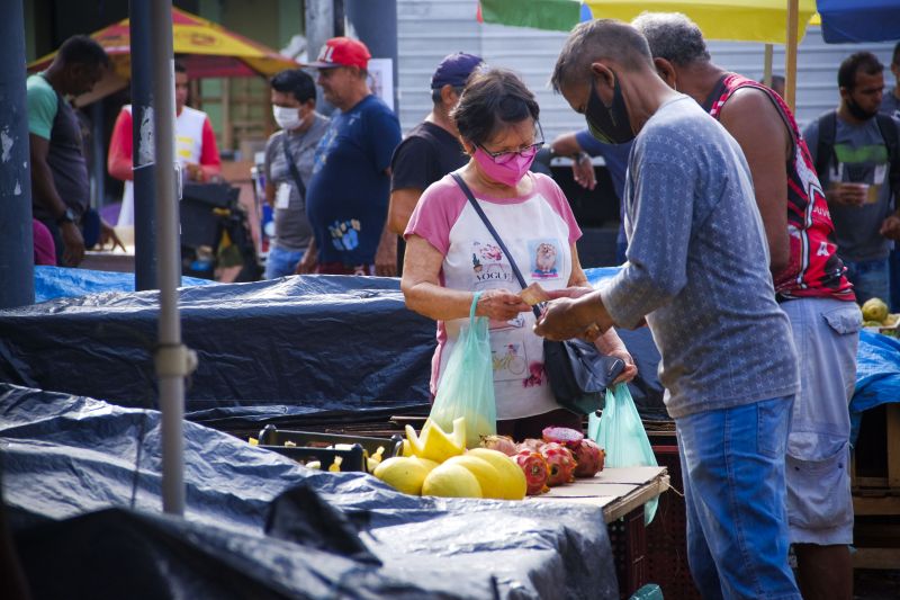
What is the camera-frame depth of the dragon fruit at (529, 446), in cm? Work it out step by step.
Edges: (518, 443), (543, 444)
Actual size across the view ≈ 6.9 cm
Apparent size = √((543 - 518)² + (444 - 443)²) = 25 px
Focal length ≈ 2490 px
Distance = focal length · actual size / apparent size = 2490 · 6.9 / 25 = 687.2 cm
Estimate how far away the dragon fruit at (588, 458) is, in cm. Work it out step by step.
Edges: (588, 439), (588, 477)
Actual size across the view ≈ 10.5 cm
Apparent size = 477 - 439 = 38 px
Distance = focal length · actual size / apparent size = 2490 · 10.5 / 38 = 688.0 cm
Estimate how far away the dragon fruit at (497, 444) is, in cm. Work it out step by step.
Edges: (483, 439), (518, 451)
Actual size across the view ≈ 9.8 cm
Apparent size = √((518 - 483)² + (451 - 439)²) = 37 px
Distance = focal length · actual size / apparent size = 2490 · 9.8 / 37 = 659.5 cm
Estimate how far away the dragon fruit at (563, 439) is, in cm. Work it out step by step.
Edges: (542, 430), (582, 441)
Actual size across the view ≈ 11.3 cm
Apparent size = √((582 - 542)² + (441 - 430)²) = 41 px
Distance = focal length · actual size / apparent size = 2490 · 11.3 / 41 = 686.3 cm
